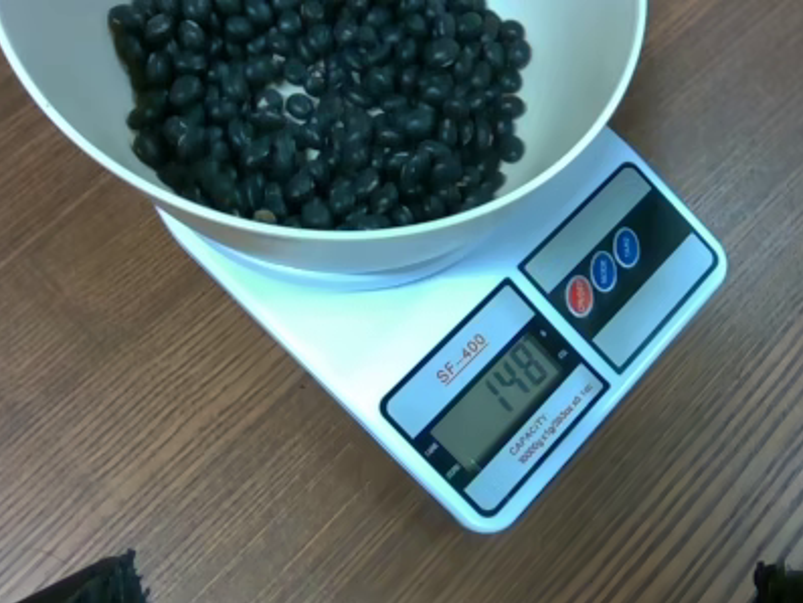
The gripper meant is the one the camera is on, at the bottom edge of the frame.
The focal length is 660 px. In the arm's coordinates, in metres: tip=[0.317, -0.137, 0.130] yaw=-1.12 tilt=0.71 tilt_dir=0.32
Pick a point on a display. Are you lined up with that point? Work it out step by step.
Display: pixel (506, 393)
Spot straight below the gripper: (413, 557)
Gap right in the picture ≈ 0.030 m
Gap up in the picture ≈ 0.058 m
Picture right, in the arm's axes = (cos(yaw), sin(yaw)) = (cos(-1.12), sin(-1.12)) = (0.436, -0.900)
Picture up, in the arm's axes = (-sin(yaw), cos(yaw)) = (0.900, 0.436)
Move = gap right * picture right + gap up * picture up = 0.030 * (0.436, -0.900) + 0.058 * (0.900, 0.436) = (0.065, -0.002) m
New position = tip + move = (0.317, -0.137) + (0.065, -0.002) = (0.382, -0.139) m
Distance to move = sqrt(0.065^2 + (-0.002)^2) = 0.065 m
Lined up (within 0.02 m)? 0.065 >= 0.02, so no
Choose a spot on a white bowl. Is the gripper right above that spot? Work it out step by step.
White bowl: pixel (51, 31)
Spot straight below the gripper: (413, 557)
Gap right in the picture ≈ -0.102 m
Gap up in the picture ≈ 0.133 m
Picture right, in the arm's axes = (cos(yaw), sin(yaw)) = (cos(-1.12), sin(-1.12)) = (0.436, -0.900)
Picture up, in the arm's axes = (-sin(yaw), cos(yaw)) = (0.900, 0.436)
Move = gap right * picture right + gap up * picture up = -0.102 * (0.436, -0.900) + 0.133 * (0.900, 0.436) = (0.075, 0.150) m
New position = tip + move = (0.317, -0.137) + (0.075, 0.150) = (0.392, 0.013) m
Distance to move = sqrt(0.075^2 + 0.150^2) = 0.168 m
Lined up (within 0.02 m)? 0.168 >= 0.02, so no
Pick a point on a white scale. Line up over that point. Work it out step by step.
White scale: pixel (484, 361)
Spot straight below the gripper: (413, 557)
Gap right in the picture ≈ 0.022 m
Gap up in the picture ≈ 0.068 m
Picture right, in the arm's axes = (cos(yaw), sin(yaw)) = (cos(-1.12), sin(-1.12)) = (0.436, -0.900)
Picture up, in the arm's axes = (-sin(yaw), cos(yaw)) = (0.900, 0.436)
Move = gap right * picture right + gap up * picture up = 0.022 * (0.436, -0.900) + 0.068 * (0.900, 0.436) = (0.071, 0.010) m
New position = tip + move = (0.317, -0.137) + (0.071, 0.010) = (0.388, -0.127) m
Distance to move = sqrt(0.071^2 + 0.010^2) = 0.072 m
Lined up to begin with (within 0.02 m)? 0.072 >= 0.02, so no
